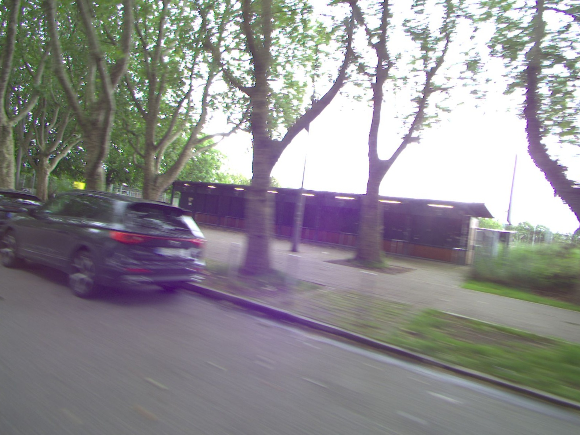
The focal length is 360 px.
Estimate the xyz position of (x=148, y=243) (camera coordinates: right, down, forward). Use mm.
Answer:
(-2196, 392, 5688)

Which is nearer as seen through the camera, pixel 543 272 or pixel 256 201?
pixel 256 201

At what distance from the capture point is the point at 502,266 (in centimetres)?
1435

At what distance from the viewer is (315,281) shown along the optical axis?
9.23 metres

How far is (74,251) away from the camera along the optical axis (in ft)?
19.7

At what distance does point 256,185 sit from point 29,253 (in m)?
4.39

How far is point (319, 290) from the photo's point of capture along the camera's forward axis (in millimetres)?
8178

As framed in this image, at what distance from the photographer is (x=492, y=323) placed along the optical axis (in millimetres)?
6905

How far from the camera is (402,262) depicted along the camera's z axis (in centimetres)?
1732

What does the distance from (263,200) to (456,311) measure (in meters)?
4.82

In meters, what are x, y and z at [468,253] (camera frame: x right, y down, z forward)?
(10.00, 1.92, 19.49)

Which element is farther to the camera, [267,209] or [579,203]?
[579,203]

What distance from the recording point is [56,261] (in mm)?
6202

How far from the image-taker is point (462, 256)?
1962 cm

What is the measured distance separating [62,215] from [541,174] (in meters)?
12.7

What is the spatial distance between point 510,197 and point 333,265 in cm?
773

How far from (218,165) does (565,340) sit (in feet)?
138

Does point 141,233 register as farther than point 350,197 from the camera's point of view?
No

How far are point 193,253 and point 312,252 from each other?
37.1 ft

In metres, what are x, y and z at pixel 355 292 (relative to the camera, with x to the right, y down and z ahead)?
(1.55, 1.72, 8.37)

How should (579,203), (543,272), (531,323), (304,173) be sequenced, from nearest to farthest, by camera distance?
(531,323) < (579,203) < (543,272) < (304,173)

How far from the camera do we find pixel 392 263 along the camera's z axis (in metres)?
16.1

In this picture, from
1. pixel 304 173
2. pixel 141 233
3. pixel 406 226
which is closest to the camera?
pixel 141 233
